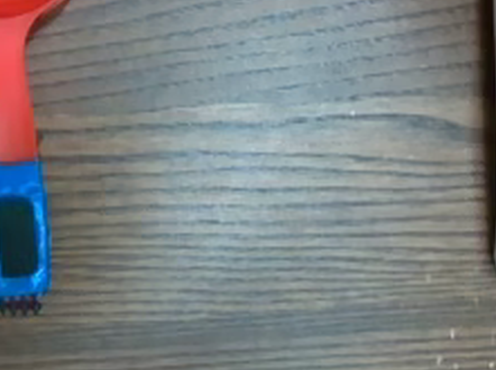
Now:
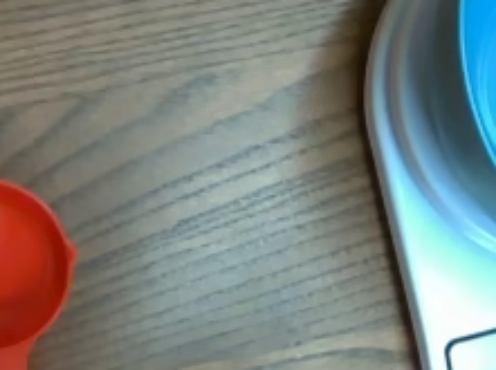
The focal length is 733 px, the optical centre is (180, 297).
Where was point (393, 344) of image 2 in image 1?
[467, 118]
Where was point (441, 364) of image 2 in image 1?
out of view
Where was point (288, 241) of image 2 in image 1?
out of view
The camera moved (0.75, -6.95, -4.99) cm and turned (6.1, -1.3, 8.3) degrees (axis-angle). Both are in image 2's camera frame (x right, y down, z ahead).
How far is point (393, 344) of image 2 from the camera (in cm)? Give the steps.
In image 1: (467, 118)
Lens distortion: small
With the camera's turn undone = (467, 118) rotated by (-6.1, 1.3, -8.3) degrees = (457, 158)
Shift in y = 158 - 344 = -186 px
Pixels from centre = 158 - 297 = -139 px
Depth = (focal length * move down - pixels from centre * move ahead) / shift = (733 * (-6.95) - (-139) * (-4.99)) / (-186) = (-5094.35 - 693.61) / (-186) = -5787.96 / (-186) = 31.1 cm
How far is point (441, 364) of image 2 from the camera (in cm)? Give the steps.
In image 1: out of view, so can't triangulate
Depth ≈ 28.8 cm
